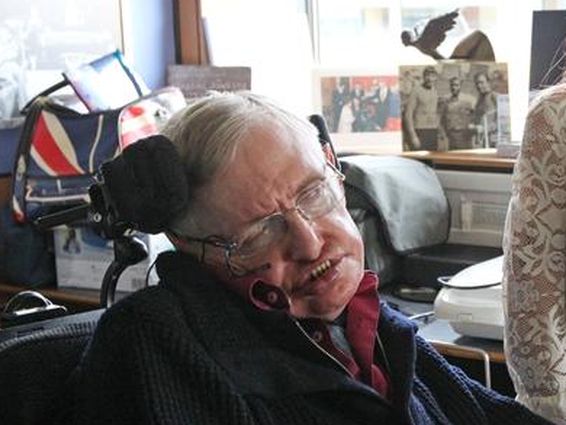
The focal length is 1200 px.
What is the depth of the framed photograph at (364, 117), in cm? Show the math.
Endpoints: (319, 110), (400, 110)
Real size ≈ 23.2 cm
Size in pixels = 400 - 319 = 81 px
Depth = focal length * real size / size in pixels = 1200 * 23.2 / 81 = 343.7 cm
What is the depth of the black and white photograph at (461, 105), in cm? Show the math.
Endpoints: (399, 103), (509, 104)
Real size ≈ 28.7 cm
Size in pixels = sqrt((509 - 399)^2 + (104 - 103)^2) = 110 px
Depth = focal length * real size / size in pixels = 1200 * 28.7 / 110 = 313.1 cm
